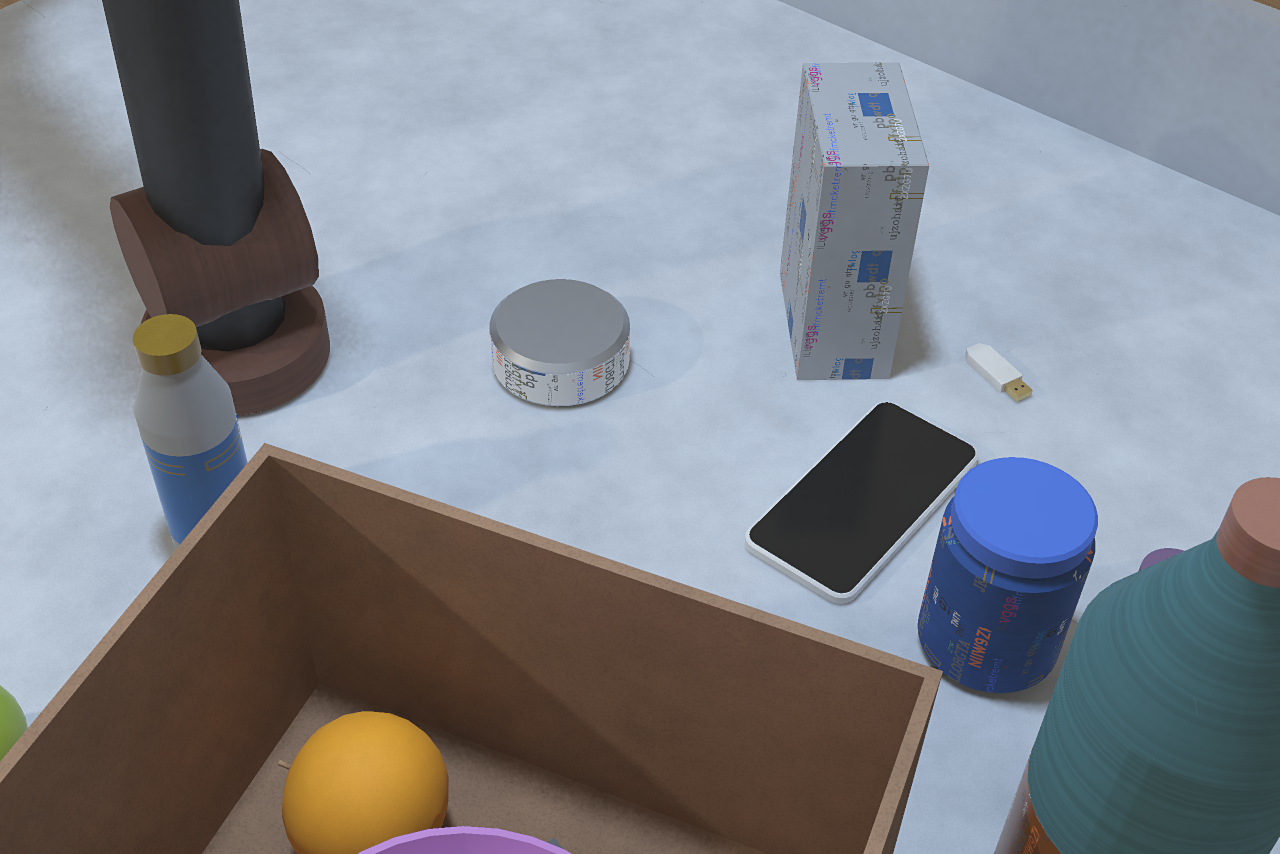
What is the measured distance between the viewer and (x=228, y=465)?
2.576 feet

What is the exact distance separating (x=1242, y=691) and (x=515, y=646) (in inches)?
12.55

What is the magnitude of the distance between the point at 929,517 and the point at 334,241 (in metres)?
0.44

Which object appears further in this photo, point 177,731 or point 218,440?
point 218,440

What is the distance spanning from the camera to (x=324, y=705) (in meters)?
0.76

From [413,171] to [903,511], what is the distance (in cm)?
44.5

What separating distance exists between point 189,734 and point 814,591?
0.33 metres

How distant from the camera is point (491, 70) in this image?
117.8 centimetres

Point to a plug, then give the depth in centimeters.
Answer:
[997,371], 93.9 centimeters

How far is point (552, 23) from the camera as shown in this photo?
1.23 meters

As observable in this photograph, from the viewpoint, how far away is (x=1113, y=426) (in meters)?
0.92

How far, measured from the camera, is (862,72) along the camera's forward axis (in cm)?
89.2

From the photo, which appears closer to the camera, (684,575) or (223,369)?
(684,575)

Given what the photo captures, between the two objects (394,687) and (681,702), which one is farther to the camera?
(394,687)

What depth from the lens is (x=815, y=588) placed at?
82.1cm

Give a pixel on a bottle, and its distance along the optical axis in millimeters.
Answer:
[184, 422], 753 millimeters

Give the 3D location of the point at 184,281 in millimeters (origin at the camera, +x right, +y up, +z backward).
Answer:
(-249, 79, -837)

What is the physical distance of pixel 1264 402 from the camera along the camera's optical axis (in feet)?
3.07

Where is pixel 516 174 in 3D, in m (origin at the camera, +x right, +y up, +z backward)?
(-0.087, 0.179, -1.084)
